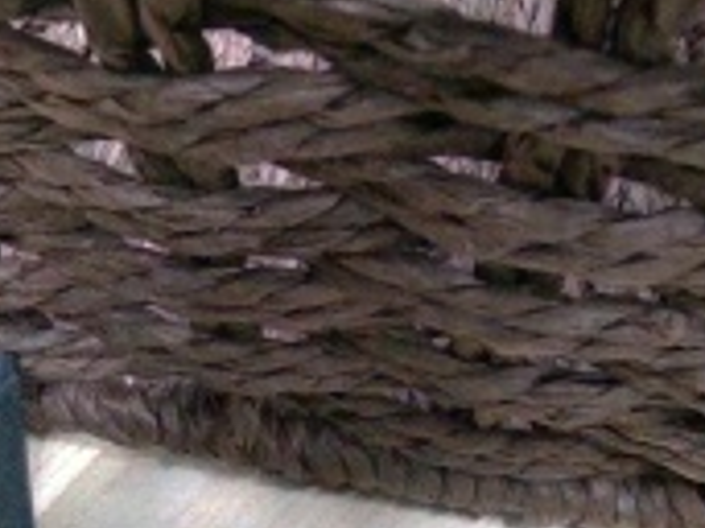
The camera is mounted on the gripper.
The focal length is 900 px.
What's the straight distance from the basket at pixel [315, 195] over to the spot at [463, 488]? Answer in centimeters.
4.3 centimeters
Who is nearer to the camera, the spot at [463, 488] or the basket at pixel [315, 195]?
the basket at pixel [315, 195]
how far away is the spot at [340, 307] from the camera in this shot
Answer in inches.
3.0 inches
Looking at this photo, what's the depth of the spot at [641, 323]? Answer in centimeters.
6.9 centimeters
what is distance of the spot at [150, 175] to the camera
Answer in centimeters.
6.7 centimeters
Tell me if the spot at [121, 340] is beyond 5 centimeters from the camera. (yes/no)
yes
